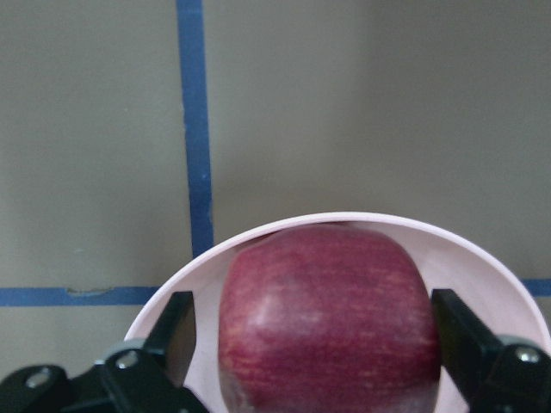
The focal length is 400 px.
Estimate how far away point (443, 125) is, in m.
0.17
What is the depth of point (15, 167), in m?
0.17
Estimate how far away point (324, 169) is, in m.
0.17
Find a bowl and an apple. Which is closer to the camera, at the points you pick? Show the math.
Bowl: pixel (450, 261), depth ≈ 17.0 cm
Apple: pixel (328, 330), depth ≈ 10.9 cm
Compare the depths: 10.9 < 17.0
Closer: apple
